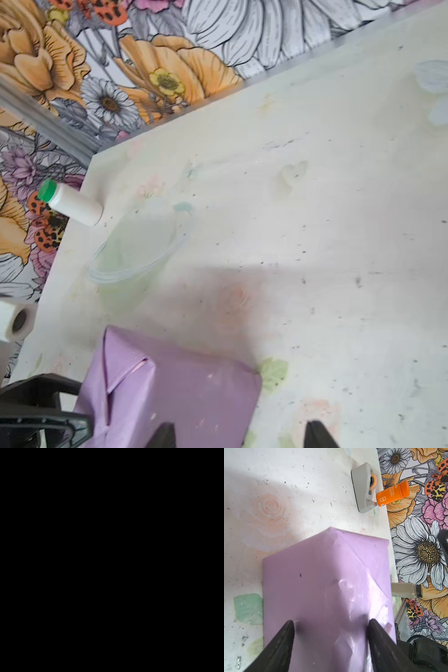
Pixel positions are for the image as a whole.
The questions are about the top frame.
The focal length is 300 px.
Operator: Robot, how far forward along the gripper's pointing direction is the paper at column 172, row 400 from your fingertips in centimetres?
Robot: 9.6
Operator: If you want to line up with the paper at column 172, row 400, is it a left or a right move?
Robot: left
